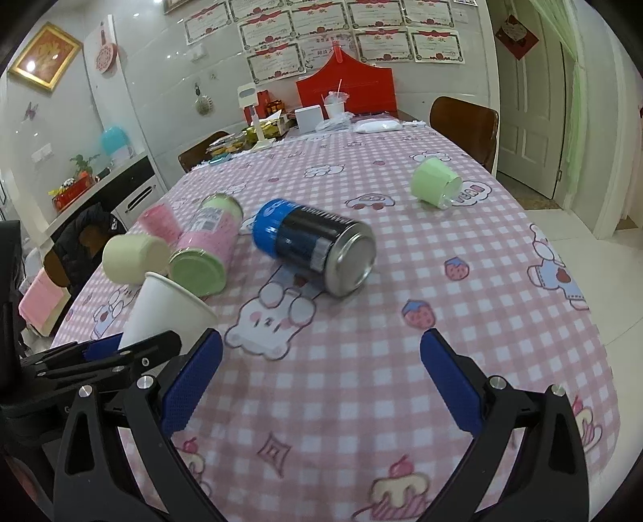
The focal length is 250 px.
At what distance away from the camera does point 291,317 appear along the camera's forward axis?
0.216 meters

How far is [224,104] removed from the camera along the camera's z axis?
1077 millimetres

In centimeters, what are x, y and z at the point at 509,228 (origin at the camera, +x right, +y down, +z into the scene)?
(22.9, -4.0, 23.5)

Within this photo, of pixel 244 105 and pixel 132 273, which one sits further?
pixel 244 105

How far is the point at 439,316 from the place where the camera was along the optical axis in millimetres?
183

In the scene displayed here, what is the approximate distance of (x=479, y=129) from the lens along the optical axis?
0.522 m

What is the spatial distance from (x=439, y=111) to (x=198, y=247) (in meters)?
0.959

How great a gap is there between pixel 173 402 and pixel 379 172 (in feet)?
1.417

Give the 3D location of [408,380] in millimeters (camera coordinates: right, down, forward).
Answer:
(60, 83, 151)

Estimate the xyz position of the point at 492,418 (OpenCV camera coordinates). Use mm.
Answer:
(50, 46, 48)

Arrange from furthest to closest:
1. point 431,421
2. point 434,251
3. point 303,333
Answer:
point 434,251 → point 303,333 → point 431,421

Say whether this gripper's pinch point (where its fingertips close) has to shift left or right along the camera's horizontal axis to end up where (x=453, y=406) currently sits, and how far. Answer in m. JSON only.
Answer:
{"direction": "right", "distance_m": 0.049}

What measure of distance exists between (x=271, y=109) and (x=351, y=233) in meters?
1.110

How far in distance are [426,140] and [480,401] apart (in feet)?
1.981

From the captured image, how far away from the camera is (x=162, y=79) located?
925 mm

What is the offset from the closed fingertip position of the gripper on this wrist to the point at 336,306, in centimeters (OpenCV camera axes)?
(1.2, 0.4, 8.6)

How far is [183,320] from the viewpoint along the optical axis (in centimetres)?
15.3

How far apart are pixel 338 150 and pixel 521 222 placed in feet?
1.414

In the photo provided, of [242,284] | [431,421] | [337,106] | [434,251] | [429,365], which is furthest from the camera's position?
[337,106]

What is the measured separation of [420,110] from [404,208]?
43.42 inches

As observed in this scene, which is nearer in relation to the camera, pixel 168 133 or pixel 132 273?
pixel 132 273

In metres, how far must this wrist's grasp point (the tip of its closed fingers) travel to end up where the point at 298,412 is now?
0.074

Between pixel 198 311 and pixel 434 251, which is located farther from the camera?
pixel 434 251

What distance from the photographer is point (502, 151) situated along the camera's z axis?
1.657 m

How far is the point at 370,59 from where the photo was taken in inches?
35.07

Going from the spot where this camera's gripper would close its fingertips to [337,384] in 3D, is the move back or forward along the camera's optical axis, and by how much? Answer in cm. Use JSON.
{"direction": "forward", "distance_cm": 3.2}

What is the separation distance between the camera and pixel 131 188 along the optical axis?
1.122 meters
